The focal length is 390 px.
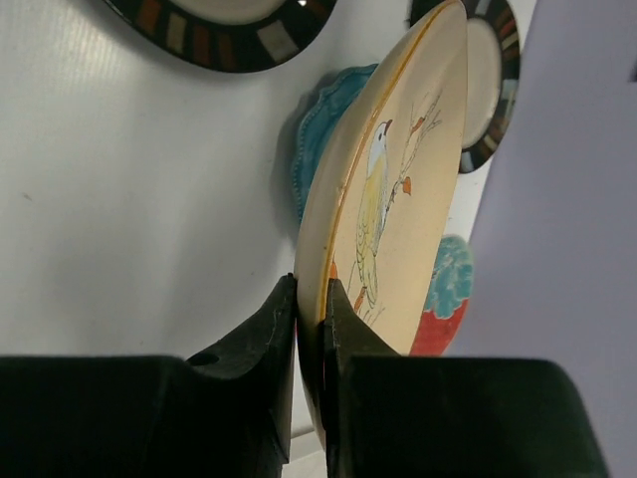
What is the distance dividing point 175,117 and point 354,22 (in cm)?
20.0

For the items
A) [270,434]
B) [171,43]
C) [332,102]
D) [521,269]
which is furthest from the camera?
[521,269]

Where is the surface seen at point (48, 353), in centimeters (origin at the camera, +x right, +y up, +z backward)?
(-19.3, -8.1, -26.9)

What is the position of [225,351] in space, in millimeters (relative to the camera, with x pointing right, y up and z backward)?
(-21, -23, -80)

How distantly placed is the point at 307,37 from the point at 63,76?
0.176 meters

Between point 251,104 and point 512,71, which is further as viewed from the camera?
point 512,71

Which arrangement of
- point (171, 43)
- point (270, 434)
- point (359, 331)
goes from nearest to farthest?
point (270, 434) → point (359, 331) → point (171, 43)

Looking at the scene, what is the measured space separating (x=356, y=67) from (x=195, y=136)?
0.550 ft

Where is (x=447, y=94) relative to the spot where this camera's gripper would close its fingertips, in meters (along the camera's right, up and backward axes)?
(0.069, 0.093, -0.055)

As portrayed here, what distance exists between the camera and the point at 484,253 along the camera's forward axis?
0.633 meters

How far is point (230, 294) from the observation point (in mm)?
357

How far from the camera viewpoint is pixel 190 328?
339 mm

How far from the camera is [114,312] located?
29.2cm

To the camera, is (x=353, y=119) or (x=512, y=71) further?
(x=512, y=71)

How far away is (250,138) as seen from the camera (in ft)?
1.081

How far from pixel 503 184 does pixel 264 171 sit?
43.4 cm

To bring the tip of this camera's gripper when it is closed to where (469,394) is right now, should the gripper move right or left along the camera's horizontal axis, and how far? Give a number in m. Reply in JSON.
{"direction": "right", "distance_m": 0.017}

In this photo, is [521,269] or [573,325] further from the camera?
[521,269]

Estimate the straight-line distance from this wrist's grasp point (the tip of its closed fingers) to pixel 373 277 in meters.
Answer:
0.052

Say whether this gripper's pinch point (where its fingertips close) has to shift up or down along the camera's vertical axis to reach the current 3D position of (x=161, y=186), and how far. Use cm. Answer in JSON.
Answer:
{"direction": "up", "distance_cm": 5.6}

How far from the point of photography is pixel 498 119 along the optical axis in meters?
0.566

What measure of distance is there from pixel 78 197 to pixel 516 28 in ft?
1.823

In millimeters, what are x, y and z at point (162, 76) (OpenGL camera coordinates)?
(-114, 112, -272)

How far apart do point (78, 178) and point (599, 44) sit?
25.84 inches

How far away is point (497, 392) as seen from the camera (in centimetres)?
3.2

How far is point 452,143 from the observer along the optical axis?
0.769ft

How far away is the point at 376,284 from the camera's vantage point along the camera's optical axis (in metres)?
0.196
